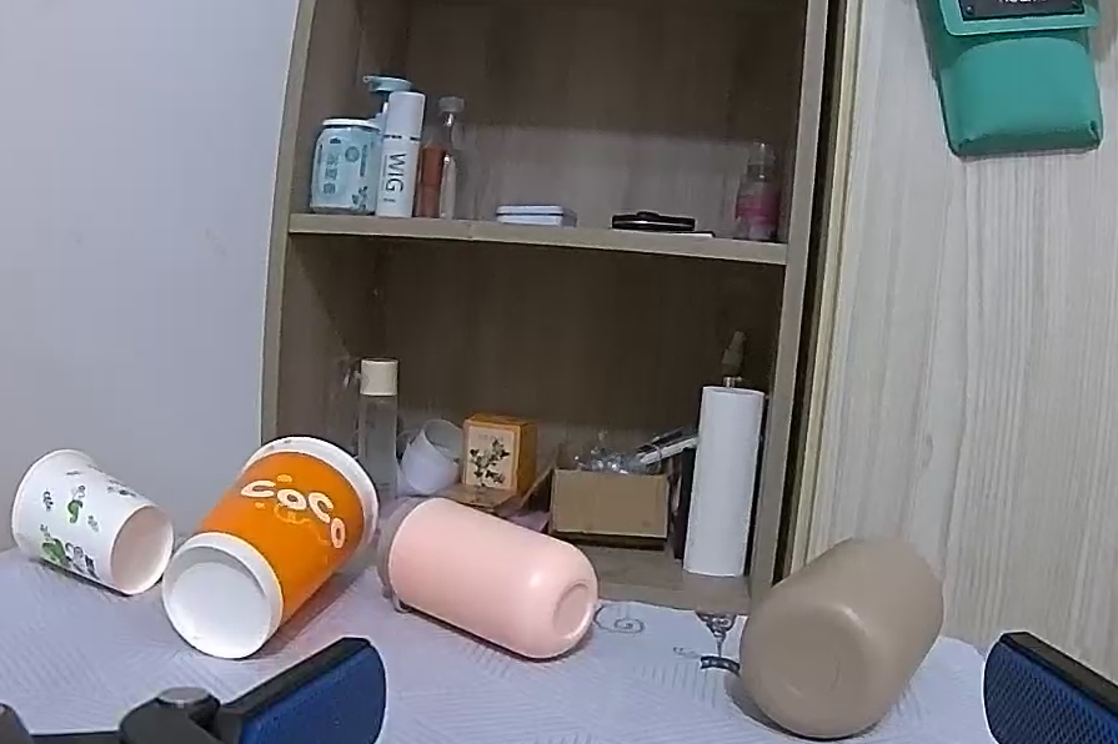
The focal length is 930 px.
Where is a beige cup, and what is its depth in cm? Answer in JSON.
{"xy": [841, 638], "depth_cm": 37.8}
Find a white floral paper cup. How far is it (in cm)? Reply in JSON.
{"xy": [91, 523], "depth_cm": 42.2}
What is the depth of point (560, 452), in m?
1.071
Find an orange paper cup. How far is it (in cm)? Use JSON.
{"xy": [272, 544], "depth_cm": 40.7}
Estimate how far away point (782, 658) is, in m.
0.390
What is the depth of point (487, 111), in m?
1.037
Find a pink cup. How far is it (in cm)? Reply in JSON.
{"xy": [495, 579], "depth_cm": 44.5}
